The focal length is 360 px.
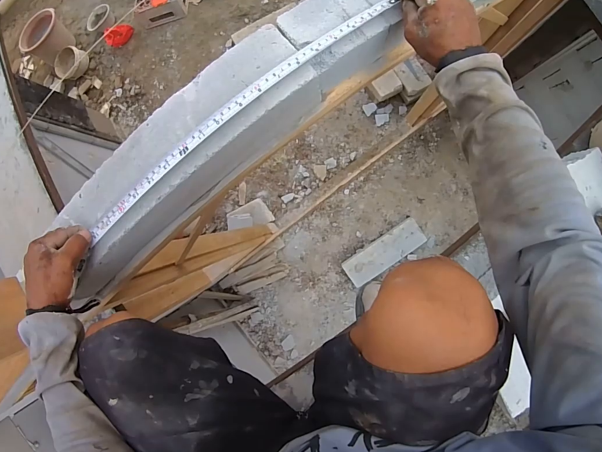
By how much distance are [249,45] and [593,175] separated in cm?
59.5

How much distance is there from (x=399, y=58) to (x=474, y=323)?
15.87 inches

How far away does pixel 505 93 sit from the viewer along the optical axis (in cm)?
27.8

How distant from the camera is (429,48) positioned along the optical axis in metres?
0.311

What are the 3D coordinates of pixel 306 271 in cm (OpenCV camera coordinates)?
(4.0, 33.3, 264.2)

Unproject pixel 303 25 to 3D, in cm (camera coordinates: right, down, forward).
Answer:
(-0.2, -22.9, 36.4)

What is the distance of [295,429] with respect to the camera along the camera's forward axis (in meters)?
0.410

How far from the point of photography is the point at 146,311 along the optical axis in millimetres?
1388

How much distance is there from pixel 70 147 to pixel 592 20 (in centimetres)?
267.7

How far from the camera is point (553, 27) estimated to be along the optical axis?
4.001 feet

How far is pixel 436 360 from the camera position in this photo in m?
0.215

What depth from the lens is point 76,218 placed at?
15.54 inches

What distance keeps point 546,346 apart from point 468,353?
0.219 feet

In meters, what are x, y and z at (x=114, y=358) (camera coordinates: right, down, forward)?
(-0.173, 0.120, 0.279)

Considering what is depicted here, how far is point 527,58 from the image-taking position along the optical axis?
5.348ft

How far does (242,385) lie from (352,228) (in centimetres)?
224.8

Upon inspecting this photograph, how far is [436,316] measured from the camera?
0.222 metres
